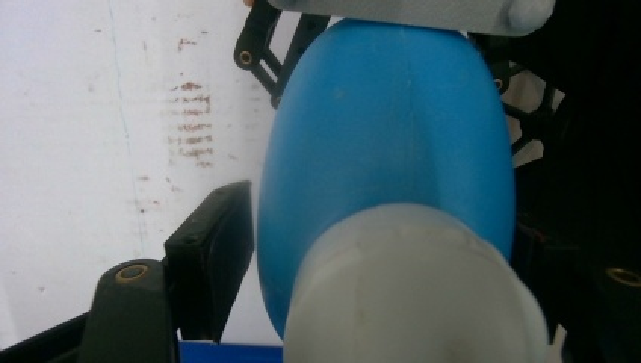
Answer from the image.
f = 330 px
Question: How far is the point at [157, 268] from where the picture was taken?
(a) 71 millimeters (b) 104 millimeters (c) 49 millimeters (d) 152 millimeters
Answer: (a) 71 millimeters

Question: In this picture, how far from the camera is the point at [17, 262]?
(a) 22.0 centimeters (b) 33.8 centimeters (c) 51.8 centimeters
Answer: (b) 33.8 centimeters

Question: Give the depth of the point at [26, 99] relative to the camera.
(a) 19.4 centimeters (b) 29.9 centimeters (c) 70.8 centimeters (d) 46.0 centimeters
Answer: (b) 29.9 centimeters

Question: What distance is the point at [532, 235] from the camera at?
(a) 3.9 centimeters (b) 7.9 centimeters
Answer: (b) 7.9 centimeters

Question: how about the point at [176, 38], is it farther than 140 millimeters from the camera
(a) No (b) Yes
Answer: (b) Yes

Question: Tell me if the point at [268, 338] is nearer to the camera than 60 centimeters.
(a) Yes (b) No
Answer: (a) Yes

